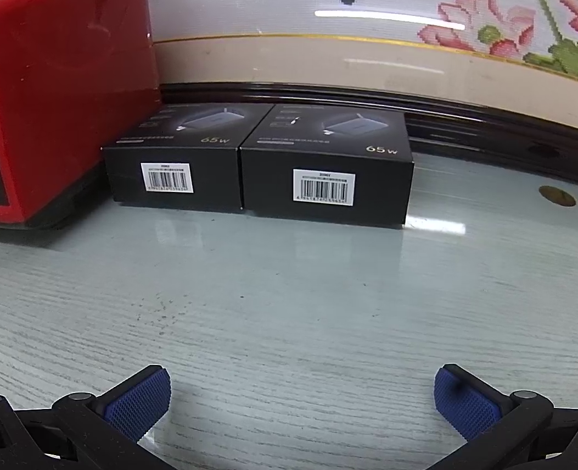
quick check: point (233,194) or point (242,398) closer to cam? point (242,398)
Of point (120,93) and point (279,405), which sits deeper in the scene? point (120,93)
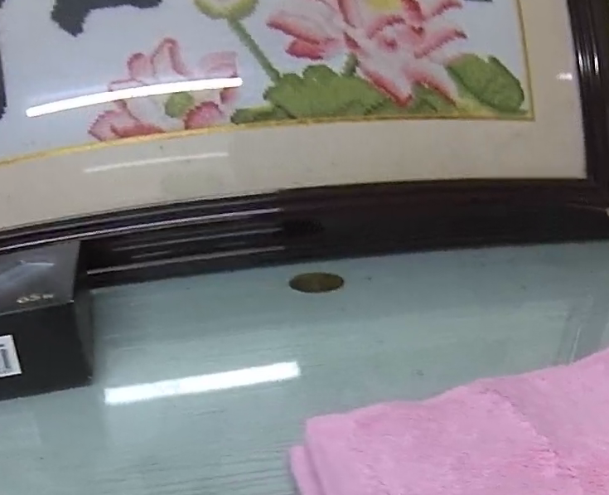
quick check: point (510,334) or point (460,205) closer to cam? point (510,334)
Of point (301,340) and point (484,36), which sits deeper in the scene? point (484,36)
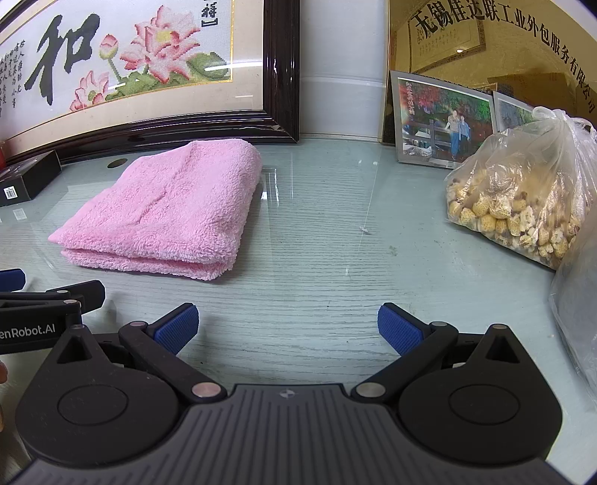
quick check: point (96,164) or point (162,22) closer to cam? point (162,22)
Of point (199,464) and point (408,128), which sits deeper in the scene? point (408,128)
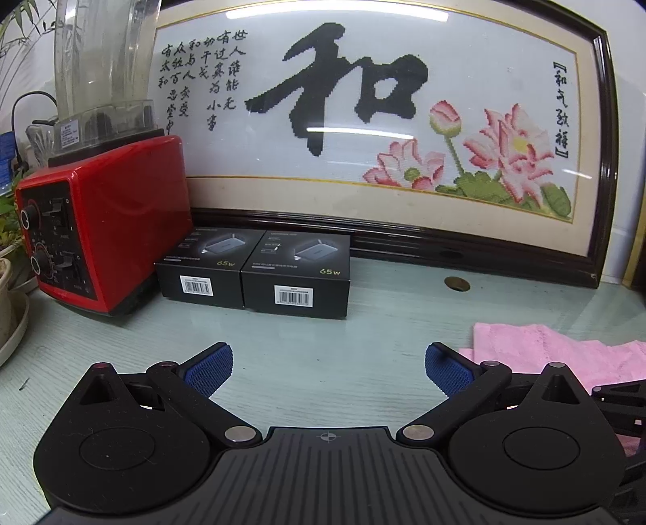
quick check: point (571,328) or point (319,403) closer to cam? point (319,403)
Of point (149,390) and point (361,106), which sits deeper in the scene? point (361,106)
